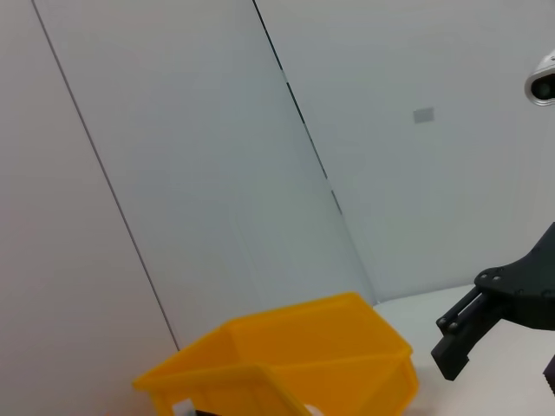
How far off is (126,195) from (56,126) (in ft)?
0.352

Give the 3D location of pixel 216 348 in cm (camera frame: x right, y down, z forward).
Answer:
(-6.1, 15.2, 58.1)

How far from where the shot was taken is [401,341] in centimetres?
47.2

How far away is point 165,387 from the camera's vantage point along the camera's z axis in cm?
48.4

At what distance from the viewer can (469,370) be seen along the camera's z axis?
0.530 meters

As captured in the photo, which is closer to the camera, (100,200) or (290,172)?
(100,200)

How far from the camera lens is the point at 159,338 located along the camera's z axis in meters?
0.607

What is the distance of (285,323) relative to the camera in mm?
546

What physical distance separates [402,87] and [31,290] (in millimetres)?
577

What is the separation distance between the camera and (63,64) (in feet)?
2.044

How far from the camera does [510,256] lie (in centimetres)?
76.8

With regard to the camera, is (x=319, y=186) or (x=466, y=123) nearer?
(x=466, y=123)

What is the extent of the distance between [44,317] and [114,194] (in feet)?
0.529

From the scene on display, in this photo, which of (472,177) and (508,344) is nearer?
(508,344)

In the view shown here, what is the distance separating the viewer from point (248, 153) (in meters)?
0.798

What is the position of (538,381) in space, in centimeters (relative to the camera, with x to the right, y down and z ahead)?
(22.8, 14.7, 45.6)

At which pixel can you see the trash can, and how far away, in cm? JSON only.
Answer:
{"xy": [286, 365], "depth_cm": 56.1}

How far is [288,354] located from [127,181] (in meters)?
0.278
